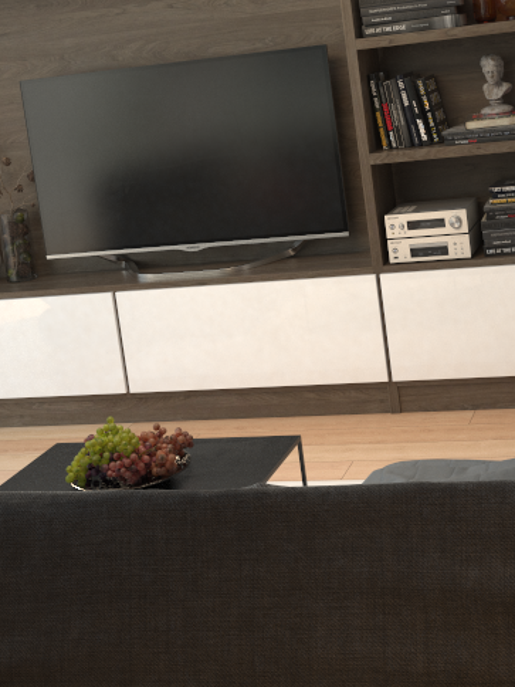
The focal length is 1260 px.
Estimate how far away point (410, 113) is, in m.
4.391
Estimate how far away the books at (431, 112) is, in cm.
443.1
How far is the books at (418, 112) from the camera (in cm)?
440.9
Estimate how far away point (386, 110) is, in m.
4.421
